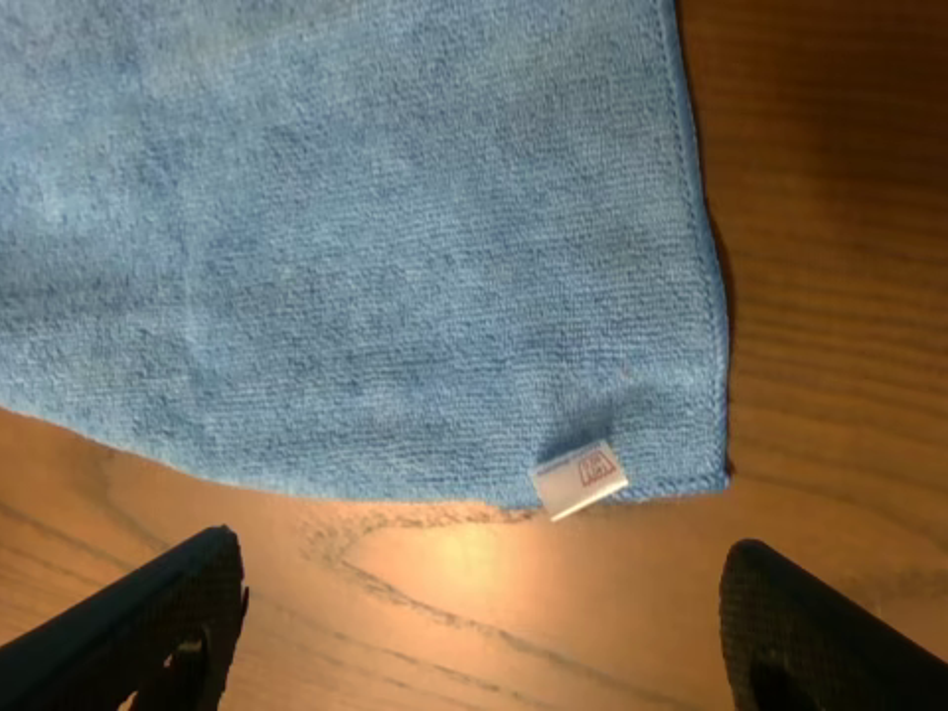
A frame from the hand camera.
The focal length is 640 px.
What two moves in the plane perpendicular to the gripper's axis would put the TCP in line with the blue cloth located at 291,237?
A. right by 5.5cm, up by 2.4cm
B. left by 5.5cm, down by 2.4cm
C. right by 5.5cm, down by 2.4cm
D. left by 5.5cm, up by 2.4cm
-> D
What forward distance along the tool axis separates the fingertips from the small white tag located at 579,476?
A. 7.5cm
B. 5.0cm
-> A
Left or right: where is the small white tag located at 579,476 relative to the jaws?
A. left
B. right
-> B
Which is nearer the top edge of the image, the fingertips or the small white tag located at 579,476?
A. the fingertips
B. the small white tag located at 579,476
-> B
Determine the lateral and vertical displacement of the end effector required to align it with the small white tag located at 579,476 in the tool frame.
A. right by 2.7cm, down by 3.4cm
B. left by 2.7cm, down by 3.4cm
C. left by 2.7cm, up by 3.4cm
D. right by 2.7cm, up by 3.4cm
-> A
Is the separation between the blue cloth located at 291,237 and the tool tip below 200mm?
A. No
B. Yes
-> B
